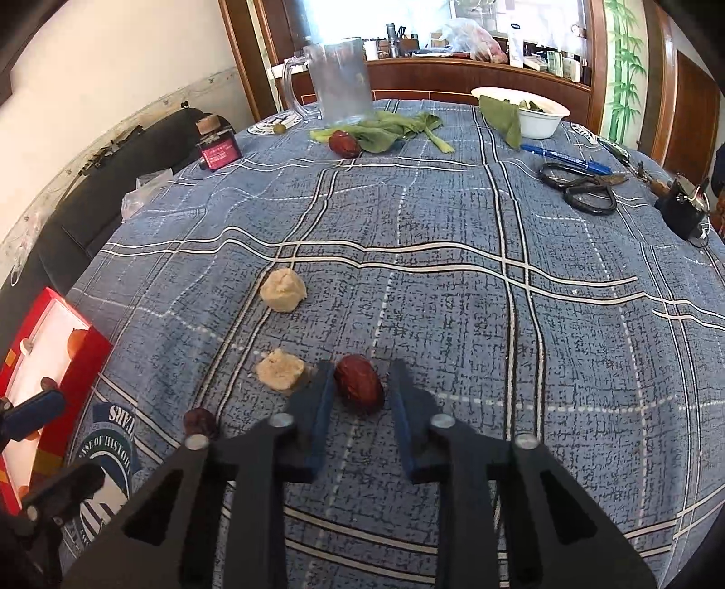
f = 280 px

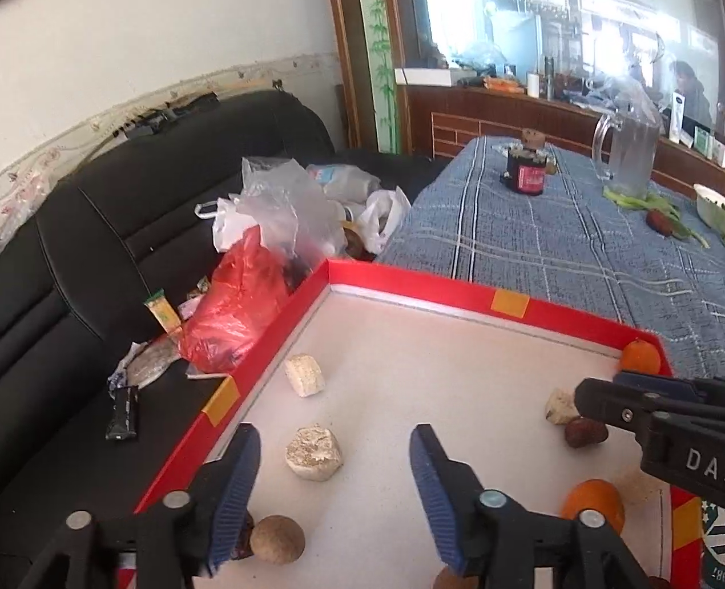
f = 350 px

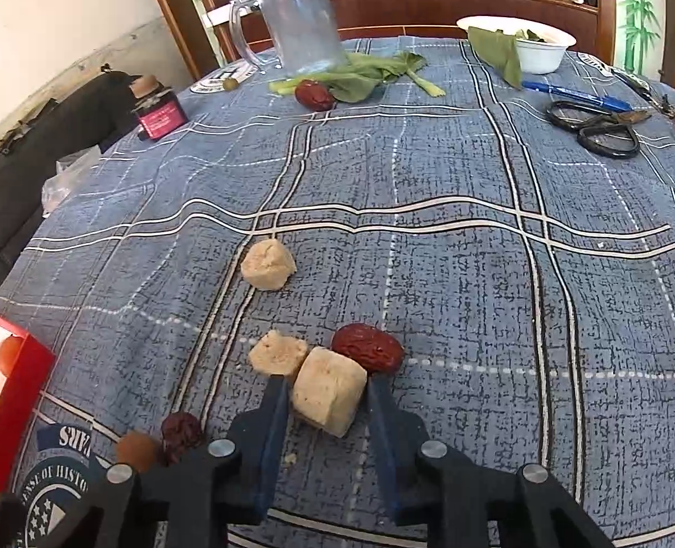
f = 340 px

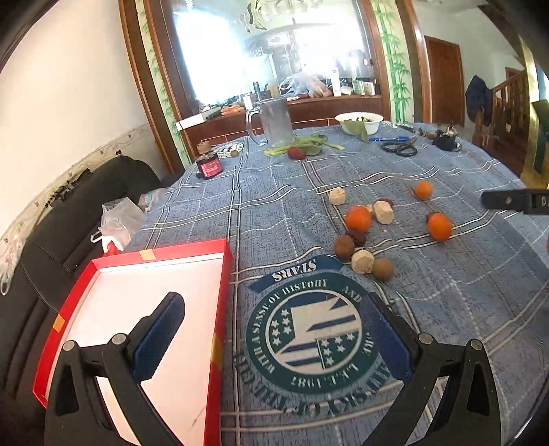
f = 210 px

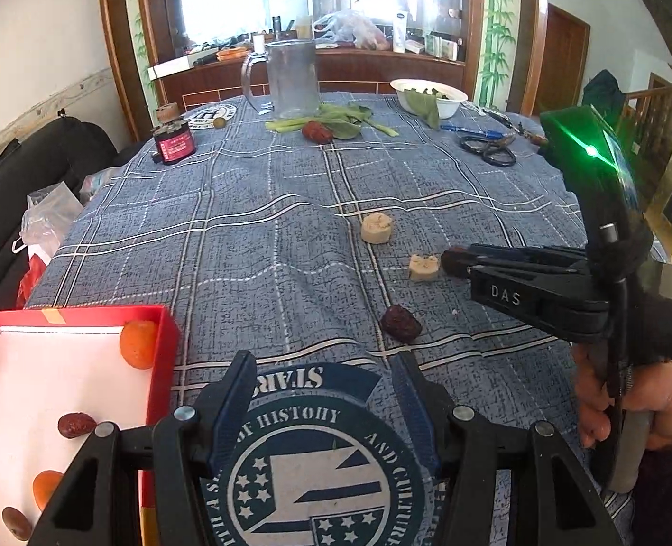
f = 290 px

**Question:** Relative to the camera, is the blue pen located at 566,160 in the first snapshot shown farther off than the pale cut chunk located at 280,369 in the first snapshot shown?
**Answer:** Yes

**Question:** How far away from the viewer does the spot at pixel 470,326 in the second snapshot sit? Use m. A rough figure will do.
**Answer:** 0.23

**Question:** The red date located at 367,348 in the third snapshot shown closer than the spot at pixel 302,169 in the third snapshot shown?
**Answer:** Yes

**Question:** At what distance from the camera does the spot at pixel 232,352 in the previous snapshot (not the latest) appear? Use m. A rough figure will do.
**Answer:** 0.16

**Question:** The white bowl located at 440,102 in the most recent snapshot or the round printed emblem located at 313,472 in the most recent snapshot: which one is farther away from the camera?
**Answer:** white bowl

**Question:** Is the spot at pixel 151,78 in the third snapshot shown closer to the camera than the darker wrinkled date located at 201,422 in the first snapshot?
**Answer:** No

